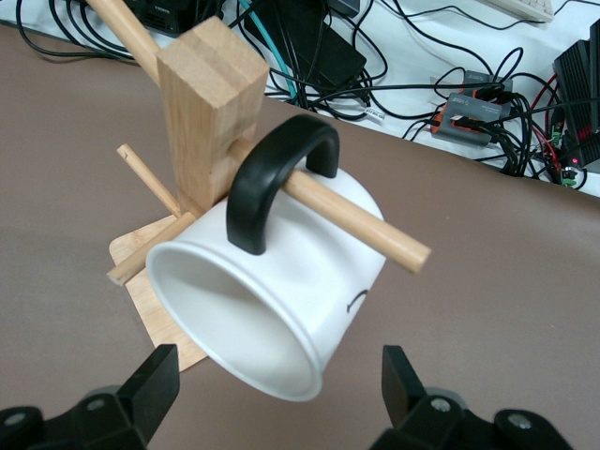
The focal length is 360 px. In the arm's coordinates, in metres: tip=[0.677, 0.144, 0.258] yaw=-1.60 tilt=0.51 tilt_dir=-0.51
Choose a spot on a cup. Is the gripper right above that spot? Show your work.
Cup: at (296, 327)
Going straight down, the gripper lands at: (271, 366)
Offset right in the picture ≈ -0.001 m
Offset up in the picture ≈ 0.013 m
Picture right, in the arm's axes = (cos(yaw), sin(yaw)) = (cos(-1.60), sin(-1.60)) = (-0.029, -1.000)
Picture up, in the arm's axes = (-sin(yaw), cos(yaw)) = (1.000, -0.029)
Move = offset right × picture right + offset up × picture up = -0.001 × (-0.029, -1.000) + 0.013 × (1.000, -0.029) = (0.013, 0.001) m
Goal = tip + move = (0.677, 0.144) + (0.013, 0.001) = (0.690, 0.145) m
Length of the move = √(0.013² + 0.001²) = 0.013 m
Lined up (within 0.02 m)? 0.013 < 0.02, so yes
